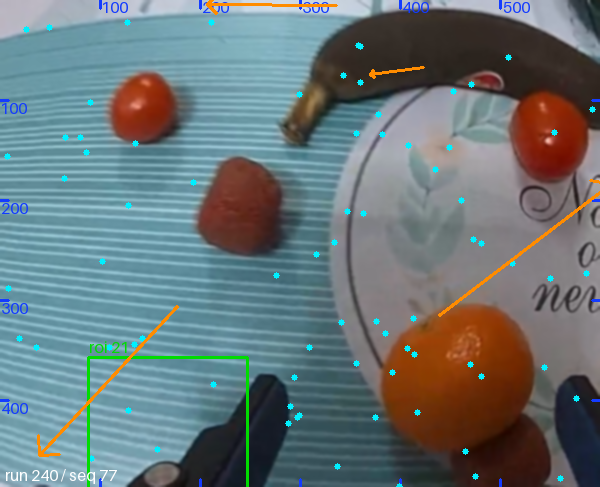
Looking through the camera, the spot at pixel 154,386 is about 15.5 centimeters away.
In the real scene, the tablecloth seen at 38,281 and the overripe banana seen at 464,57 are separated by 19.7 centimeters, point to point.
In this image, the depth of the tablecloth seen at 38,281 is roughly 17.4 centimeters.
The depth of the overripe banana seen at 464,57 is 17.1 centimeters.
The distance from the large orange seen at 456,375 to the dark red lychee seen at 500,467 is 3.3 centimeters.
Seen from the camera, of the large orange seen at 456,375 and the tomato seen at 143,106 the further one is the tomato.
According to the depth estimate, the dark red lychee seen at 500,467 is 11.2 centimeters from the camera.
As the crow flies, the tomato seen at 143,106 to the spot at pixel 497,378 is 15.9 centimeters.
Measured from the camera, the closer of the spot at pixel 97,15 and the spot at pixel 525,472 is the spot at pixel 525,472.
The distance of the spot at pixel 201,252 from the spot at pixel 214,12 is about 13.1 centimeters.
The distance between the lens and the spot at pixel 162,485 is 7.6 centimeters.
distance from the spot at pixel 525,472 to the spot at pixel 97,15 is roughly 29.5 centimeters
